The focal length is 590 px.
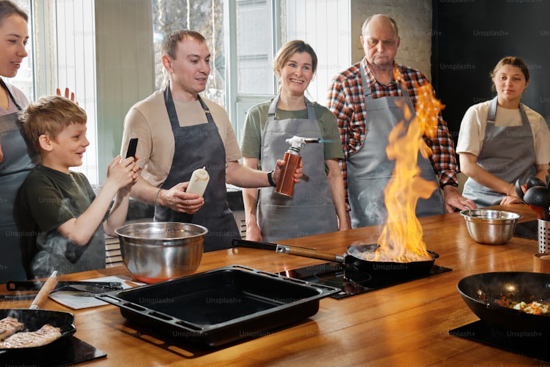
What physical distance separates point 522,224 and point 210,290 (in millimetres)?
1738

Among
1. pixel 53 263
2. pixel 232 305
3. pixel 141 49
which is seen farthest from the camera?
pixel 141 49

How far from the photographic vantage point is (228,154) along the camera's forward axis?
3157mm

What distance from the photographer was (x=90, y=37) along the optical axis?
12.0 ft

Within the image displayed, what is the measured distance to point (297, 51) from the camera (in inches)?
136

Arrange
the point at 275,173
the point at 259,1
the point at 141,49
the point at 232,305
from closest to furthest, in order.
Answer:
the point at 232,305
the point at 275,173
the point at 141,49
the point at 259,1

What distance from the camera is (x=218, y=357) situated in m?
1.25

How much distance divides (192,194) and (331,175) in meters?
1.48

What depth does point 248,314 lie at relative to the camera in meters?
1.42

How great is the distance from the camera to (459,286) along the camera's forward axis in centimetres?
146

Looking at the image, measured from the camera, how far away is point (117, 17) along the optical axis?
12.2 feet

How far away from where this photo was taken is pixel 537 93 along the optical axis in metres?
5.09

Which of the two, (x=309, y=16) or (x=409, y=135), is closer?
(x=409, y=135)

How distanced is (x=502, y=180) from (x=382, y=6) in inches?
80.0

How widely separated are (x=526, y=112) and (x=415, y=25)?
176 centimetres

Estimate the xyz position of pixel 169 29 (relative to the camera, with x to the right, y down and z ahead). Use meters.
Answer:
(-0.77, -1.13, 4.33)

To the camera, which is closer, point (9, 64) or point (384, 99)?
point (9, 64)

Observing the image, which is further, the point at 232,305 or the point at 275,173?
the point at 275,173

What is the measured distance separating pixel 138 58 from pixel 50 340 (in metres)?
2.90

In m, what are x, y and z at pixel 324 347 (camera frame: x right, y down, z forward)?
(0.11, 0.36, 1.31)

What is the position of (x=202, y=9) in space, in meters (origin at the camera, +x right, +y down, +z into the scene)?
(-0.56, -1.34, 4.56)

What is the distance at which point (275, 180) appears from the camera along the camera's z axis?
306 cm

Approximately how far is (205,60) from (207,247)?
91 cm
